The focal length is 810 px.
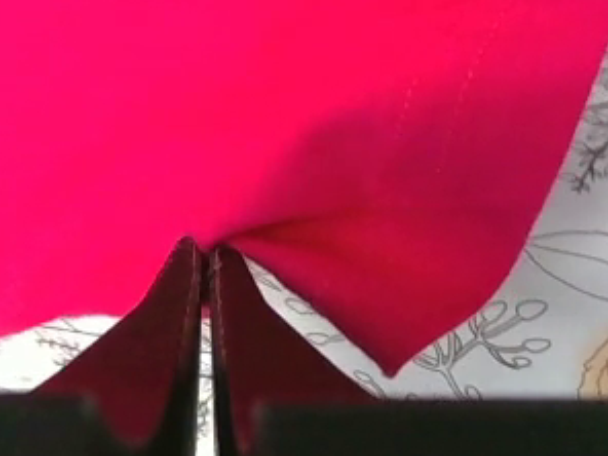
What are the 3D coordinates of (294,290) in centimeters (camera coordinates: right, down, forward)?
(-0.2, 1.3, 17.5)

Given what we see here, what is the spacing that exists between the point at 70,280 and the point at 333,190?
3.21 inches

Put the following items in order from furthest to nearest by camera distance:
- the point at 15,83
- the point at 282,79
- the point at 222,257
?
1. the point at 15,83
2. the point at 282,79
3. the point at 222,257

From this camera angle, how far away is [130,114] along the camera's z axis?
0.176m

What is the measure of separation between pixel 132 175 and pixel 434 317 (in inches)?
2.91

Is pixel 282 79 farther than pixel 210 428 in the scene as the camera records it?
Yes

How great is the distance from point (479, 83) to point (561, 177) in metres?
0.024

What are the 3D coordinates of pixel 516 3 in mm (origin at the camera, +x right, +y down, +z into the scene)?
(36, -38, 138)

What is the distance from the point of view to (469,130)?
0.151 m

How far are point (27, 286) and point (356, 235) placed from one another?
0.099m

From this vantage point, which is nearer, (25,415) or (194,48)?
(25,415)

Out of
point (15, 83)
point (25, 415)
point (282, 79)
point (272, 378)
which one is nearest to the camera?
point (25, 415)

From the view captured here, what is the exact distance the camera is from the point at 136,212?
0.189 metres

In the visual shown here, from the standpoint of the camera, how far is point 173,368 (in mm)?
87

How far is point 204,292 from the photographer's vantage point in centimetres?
11.9

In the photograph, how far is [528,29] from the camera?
5.49 inches

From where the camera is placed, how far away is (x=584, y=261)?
0.523 feet

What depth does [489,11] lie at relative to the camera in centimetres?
14.1

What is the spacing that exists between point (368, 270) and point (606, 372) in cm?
5.1

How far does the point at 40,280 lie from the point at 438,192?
0.366 feet

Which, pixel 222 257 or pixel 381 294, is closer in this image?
pixel 222 257

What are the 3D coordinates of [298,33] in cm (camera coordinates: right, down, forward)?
(-0.1, -3.7, 15.4)

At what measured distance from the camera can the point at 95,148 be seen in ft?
0.605
